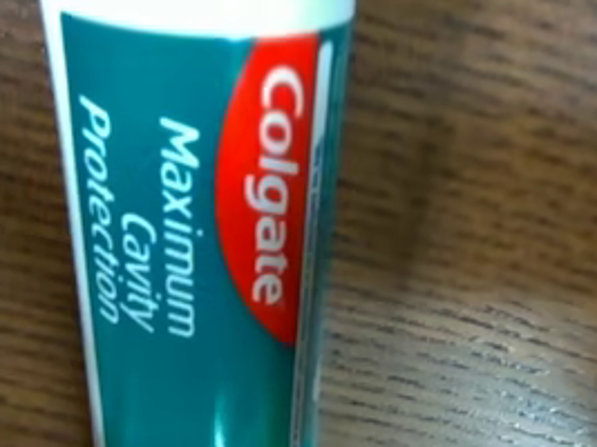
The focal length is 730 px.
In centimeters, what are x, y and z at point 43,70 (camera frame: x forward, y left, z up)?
(7.0, 2.3, 1.4)

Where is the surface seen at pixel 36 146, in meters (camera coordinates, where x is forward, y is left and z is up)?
(0.073, 0.025, 0.007)

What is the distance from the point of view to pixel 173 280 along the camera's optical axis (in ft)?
0.178

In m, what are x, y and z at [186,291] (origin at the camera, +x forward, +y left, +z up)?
(0.055, 0.008, -0.005)

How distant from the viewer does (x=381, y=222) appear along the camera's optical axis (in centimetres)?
7.3

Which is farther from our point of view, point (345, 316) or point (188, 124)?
point (345, 316)

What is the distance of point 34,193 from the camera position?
0.075 m

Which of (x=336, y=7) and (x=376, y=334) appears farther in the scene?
(x=376, y=334)

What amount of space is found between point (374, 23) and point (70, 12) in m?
0.028

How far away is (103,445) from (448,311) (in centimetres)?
3.7

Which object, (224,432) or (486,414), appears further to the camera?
(486,414)

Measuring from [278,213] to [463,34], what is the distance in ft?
0.085

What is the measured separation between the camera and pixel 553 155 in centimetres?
6.9

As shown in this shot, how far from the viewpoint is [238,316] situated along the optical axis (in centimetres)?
5.6

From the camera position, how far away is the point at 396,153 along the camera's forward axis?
7.0 centimetres

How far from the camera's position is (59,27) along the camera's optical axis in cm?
4.9

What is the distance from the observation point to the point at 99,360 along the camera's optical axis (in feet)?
0.201

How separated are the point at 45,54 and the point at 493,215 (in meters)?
0.045

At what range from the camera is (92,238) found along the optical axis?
0.056 meters

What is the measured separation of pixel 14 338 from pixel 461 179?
52mm
